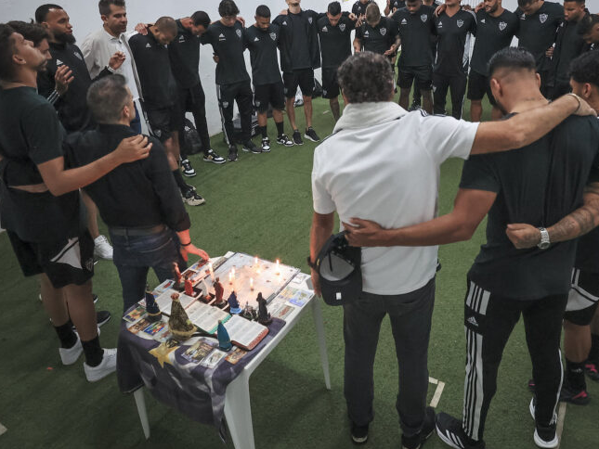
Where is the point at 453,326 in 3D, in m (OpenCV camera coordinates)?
(1.03, 0.67, 2.96)

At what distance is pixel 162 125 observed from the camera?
5.09 metres

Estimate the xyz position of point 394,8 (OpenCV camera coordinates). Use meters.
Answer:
(2.02, -4.56, 9.33)

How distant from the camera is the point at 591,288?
6.61ft

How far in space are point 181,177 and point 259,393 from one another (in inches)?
107

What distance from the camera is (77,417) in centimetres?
269

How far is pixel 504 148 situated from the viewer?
1.36m

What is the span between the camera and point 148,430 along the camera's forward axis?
248 centimetres

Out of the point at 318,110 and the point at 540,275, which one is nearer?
the point at 540,275

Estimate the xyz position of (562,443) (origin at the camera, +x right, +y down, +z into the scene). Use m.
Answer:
(1.31, 1.09, 2.18)

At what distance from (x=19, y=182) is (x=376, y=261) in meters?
1.81

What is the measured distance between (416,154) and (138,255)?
5.05 feet

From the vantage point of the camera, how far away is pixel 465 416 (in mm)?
2047

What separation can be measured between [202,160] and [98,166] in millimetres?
4145

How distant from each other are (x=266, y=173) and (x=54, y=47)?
252 cm

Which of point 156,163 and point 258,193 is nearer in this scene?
point 156,163

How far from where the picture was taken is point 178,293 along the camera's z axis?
7.37ft

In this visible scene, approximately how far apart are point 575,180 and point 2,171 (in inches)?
101

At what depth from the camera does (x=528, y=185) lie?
4.82 feet

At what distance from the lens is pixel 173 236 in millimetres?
2430

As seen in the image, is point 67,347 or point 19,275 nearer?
point 67,347

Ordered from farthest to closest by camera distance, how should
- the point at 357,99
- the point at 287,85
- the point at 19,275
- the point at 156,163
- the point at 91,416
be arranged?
the point at 287,85
the point at 19,275
the point at 91,416
the point at 156,163
the point at 357,99

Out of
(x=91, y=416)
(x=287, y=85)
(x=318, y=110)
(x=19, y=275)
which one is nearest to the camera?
(x=91, y=416)
